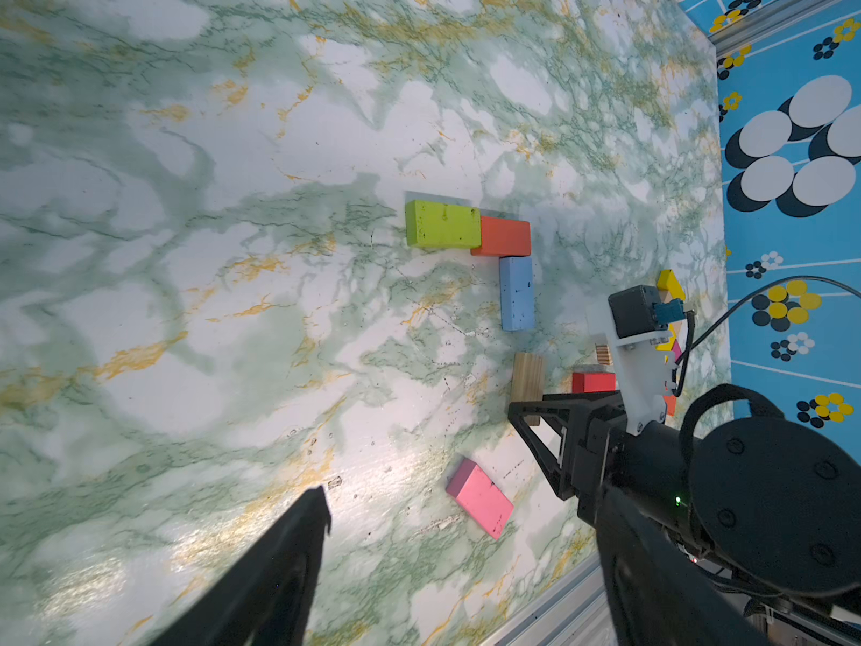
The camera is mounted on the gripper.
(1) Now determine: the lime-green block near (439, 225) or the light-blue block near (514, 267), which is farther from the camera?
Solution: The light-blue block
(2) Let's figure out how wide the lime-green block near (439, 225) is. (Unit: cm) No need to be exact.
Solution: Approx. 3 cm
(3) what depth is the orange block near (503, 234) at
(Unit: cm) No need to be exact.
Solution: Approx. 31 cm
